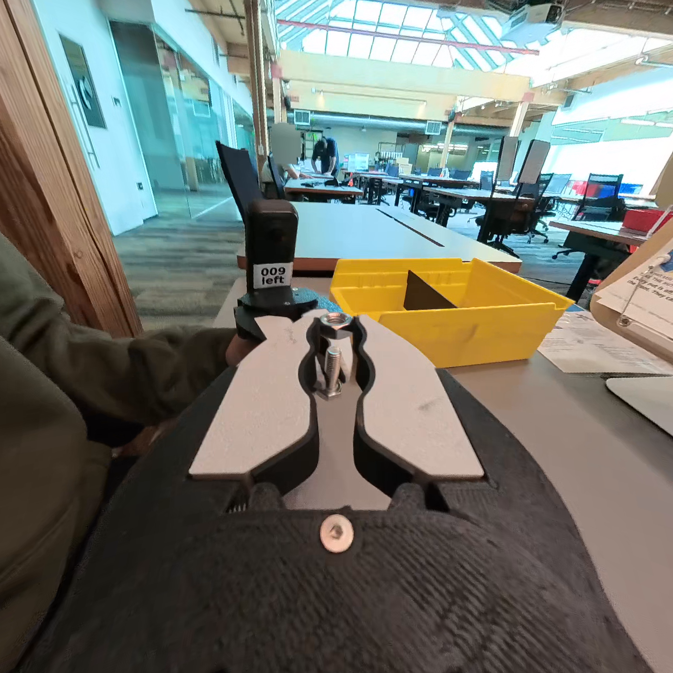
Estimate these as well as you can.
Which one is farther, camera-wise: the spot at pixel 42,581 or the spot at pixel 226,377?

the spot at pixel 42,581

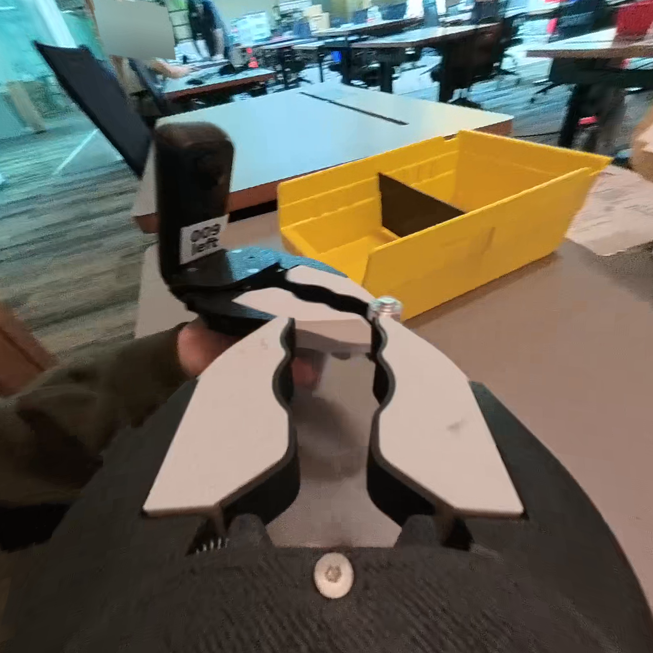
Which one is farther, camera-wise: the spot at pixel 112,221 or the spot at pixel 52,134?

the spot at pixel 52,134

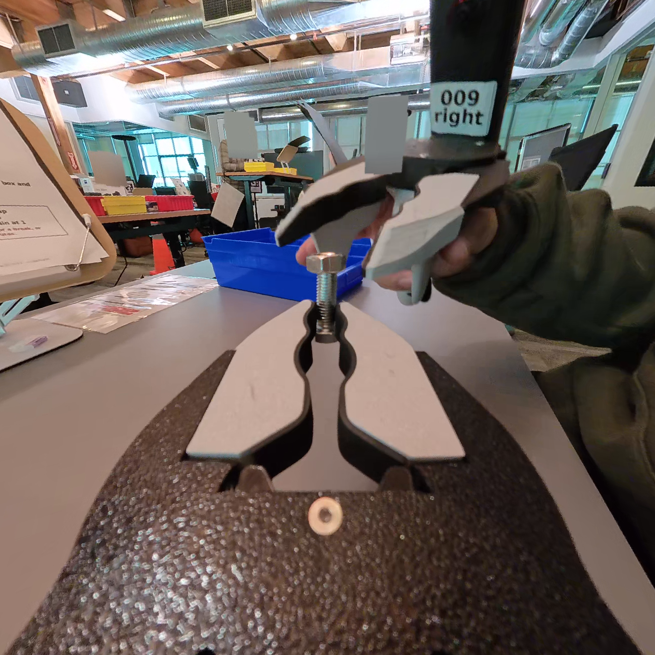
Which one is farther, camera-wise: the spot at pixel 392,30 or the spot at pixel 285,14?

the spot at pixel 392,30

